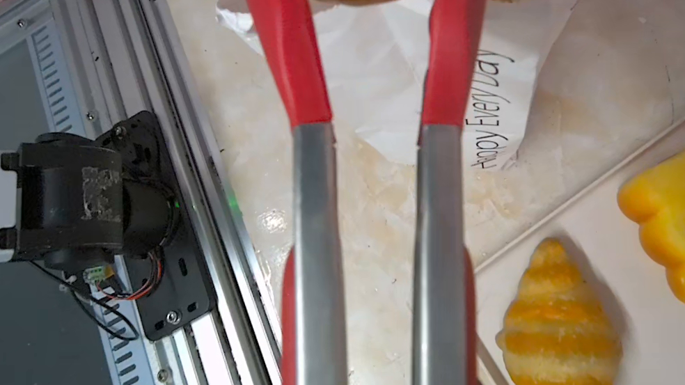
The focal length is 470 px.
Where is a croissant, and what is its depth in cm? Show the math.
Pixel: (559, 342)
Edge pixels: (514, 383), (618, 339)
Apparent size = √((618 - 514)² + (383 - 339)²) = 113 px
Real size ≈ 7.6 cm
Depth = focal length × real size / apparent size = 470 × 7.6 / 113 = 31.6 cm
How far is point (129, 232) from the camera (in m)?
0.382
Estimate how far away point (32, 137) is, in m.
0.500
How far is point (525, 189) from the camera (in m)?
0.387
